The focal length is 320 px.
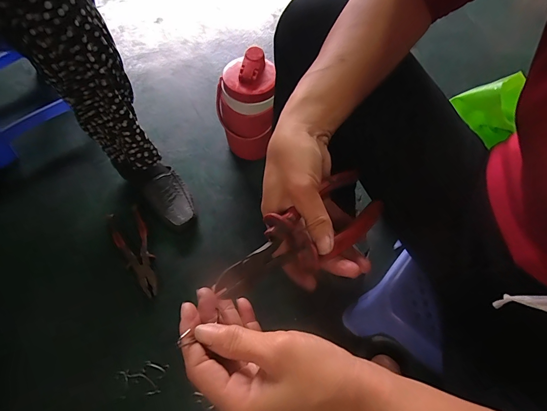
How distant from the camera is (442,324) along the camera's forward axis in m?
0.45

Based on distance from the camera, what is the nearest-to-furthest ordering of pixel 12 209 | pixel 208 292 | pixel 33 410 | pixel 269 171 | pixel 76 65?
pixel 208 292
pixel 269 171
pixel 76 65
pixel 33 410
pixel 12 209

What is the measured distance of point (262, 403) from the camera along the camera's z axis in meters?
0.18

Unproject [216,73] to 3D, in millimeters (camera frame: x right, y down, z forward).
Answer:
(-162, -374, 895)

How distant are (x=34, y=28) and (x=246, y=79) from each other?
0.31 m

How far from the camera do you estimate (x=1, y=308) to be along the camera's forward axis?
56.2cm

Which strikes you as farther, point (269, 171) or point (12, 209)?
point (12, 209)

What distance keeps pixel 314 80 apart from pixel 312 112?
0.03 m

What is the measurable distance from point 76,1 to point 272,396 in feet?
1.57

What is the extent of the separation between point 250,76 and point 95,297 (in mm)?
497

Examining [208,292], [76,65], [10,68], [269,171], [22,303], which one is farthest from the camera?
[10,68]

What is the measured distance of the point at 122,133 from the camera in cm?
53.2

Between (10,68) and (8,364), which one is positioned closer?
(8,364)

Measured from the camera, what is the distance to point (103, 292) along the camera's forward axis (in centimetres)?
58.7

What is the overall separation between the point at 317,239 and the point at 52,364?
1.802 feet

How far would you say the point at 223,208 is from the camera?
27.00 inches

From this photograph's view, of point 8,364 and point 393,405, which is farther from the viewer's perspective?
point 8,364

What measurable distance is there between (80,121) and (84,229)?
0.24m

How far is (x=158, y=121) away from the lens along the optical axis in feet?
2.59

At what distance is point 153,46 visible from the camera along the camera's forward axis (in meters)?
0.93

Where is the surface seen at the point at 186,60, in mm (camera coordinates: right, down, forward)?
(-250, -417, 912)

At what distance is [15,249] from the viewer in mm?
624

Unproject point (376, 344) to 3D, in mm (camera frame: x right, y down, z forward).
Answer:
(169, 227, 519)
